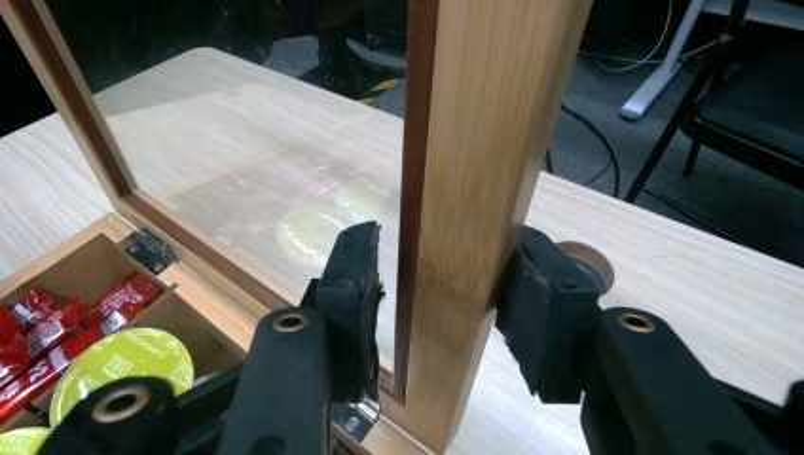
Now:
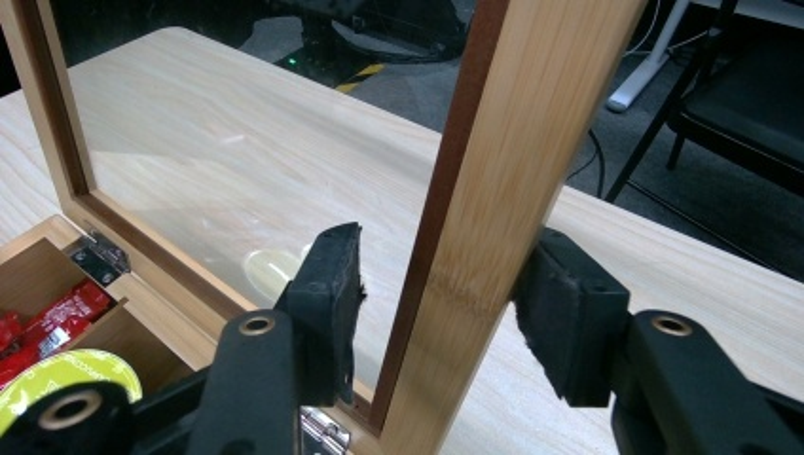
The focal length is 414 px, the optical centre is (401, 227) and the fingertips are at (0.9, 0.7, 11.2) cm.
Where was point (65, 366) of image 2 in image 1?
[126, 342]
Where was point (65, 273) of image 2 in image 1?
[118, 266]
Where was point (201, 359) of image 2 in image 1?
[247, 335]
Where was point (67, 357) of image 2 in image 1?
[127, 334]
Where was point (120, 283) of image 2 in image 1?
[170, 271]
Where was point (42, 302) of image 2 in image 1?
[98, 292]
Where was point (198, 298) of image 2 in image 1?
[237, 286]
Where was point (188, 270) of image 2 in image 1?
[225, 260]
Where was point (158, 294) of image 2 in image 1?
[204, 281]
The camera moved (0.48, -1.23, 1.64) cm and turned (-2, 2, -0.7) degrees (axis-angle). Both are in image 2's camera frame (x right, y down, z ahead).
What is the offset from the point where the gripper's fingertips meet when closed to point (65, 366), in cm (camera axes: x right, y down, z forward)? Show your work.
In image 1: (126, 342)
Lens distortion: small
With the camera's turn undone = (126, 342) rotated by (2, -2, 0.7) degrees = (106, 326)
Disparity in x = 106 - 65 = 41 px
Pixels from centre = 106 - 401 = -295 px
Depth = (focal length · move right - pixels from centre · move ahead) / disparity = (414 · 0.48 - (-295) · 1.64) / 41 = (198.72 - (-483.8)) / 41 = 682.52 / 41 = 16.6 cm
Right of the camera ≈ -13.6 cm
Down from the camera ≈ 5.7 cm
From the fingertips = (right, down, depth) - fingertips = (-13.6, 5.7, 16.6) - (0.9, 0.7, 11.2) = (-14.5, 5.0, 5.4) cm
Would the fingertips close on that exact spot? no
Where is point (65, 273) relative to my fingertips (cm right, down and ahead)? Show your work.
In image 1: (118, 266)
Lens distortion: small
With the camera's turn undone = (118, 266) rotated by (2, -2, 0.7) degrees = (97, 249)
Disparity in x = 97 - 65 = 32 px
Pixels from centre = 97 - 401 = -304 px
Depth = (focal length · move right - pixels from centre · move ahead) / disparity = (414 · 0.48 - (-304) · 1.64) / 32 = (198.72 - (-498.56)) / 32 = 697.28 / 32 = 21.8 cm
Right of the camera ≈ -17.9 cm
Down from the camera ≈ 2.5 cm
From the fingertips = (right, down, depth) - fingertips = (-17.9, 2.5, 21.8) - (0.9, 0.7, 11.2) = (-18.8, 1.8, 10.6) cm
Would the fingertips close on that exact spot? no
